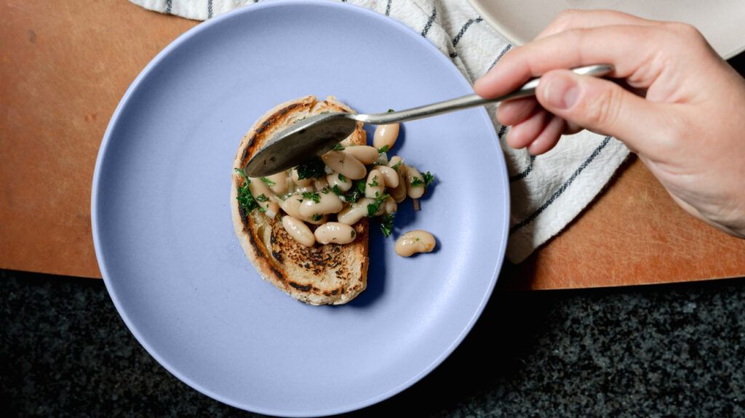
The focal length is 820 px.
**please estimate depth for the metal spoon at <346, 123>
A rough figure will do.**
18 inches

**What's the distance from my viewpoint to the white cannellini bean at <345, 164>? A rough figure will do.**
18 inches

**Could you tell me how far apart the white cannellini bean at <345, 164> and the metal spoon at <346, 123> really are? A rough figure will do.**
1 inch

**If I'm looking through this camera, how far away is the spot at <473, 255>? A rough figure will do.**
19 inches

**How much farther than the spoon handle at <469, 99> is the piece of toast at <273, 238> from the camera? A rough figure will do.**
4 inches

